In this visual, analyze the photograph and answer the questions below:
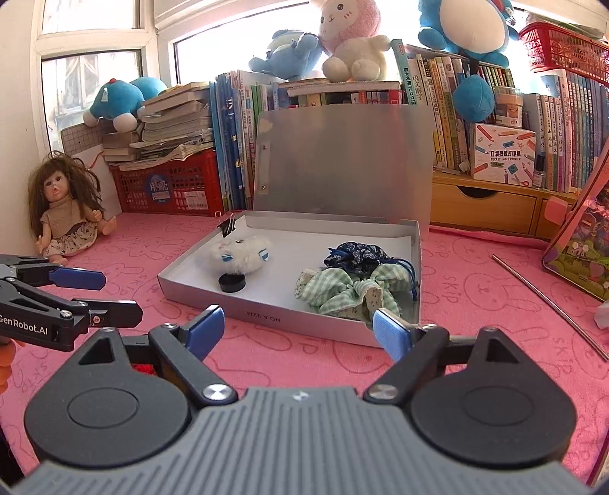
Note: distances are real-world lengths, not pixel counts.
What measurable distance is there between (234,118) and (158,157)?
0.180m

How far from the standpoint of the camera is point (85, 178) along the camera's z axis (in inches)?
19.47

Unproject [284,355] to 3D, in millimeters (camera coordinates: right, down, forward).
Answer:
(-16, 101, 243)

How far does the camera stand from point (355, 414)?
0.161ft

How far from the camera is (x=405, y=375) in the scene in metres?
0.063

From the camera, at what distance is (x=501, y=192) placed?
37.7cm

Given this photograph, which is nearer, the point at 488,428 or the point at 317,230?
the point at 488,428

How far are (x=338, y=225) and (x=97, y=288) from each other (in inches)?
13.51

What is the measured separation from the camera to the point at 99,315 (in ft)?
0.448

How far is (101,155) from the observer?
61.2 cm

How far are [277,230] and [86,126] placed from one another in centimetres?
62.1

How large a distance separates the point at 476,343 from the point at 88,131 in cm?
86.7

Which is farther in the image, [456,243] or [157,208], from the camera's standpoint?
[157,208]

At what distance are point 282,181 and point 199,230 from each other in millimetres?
186

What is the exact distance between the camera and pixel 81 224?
1.606 ft

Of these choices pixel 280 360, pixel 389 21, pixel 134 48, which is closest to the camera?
pixel 280 360

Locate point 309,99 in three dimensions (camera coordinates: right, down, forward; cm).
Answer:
(1.3, -25.8, 46.4)

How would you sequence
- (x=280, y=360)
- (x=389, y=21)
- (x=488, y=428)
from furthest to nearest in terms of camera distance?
(x=389, y=21), (x=280, y=360), (x=488, y=428)

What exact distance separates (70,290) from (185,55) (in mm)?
763

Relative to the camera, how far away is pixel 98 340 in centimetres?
6.9

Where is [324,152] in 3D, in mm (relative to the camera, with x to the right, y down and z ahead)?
(38, -154, 466)

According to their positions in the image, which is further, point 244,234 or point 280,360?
point 244,234

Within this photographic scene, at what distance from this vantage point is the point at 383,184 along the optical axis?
0.436 m
